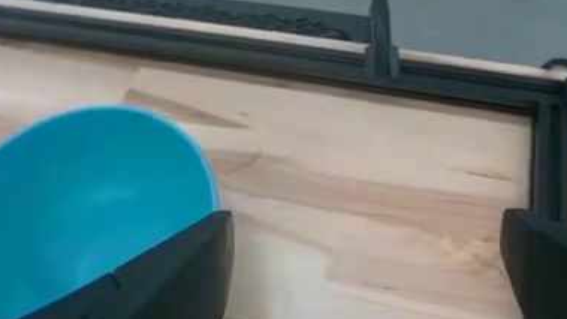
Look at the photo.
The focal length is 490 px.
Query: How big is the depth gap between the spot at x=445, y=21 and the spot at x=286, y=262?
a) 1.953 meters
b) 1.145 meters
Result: b
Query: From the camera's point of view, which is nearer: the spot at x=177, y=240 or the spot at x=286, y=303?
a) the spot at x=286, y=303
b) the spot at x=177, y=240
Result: b
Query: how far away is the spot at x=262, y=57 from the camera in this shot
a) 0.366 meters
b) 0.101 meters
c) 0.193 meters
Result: a
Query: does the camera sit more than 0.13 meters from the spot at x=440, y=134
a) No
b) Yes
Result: b
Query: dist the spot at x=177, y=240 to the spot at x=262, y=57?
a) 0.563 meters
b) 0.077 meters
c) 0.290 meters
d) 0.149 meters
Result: c
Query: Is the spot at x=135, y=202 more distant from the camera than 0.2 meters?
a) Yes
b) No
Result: a
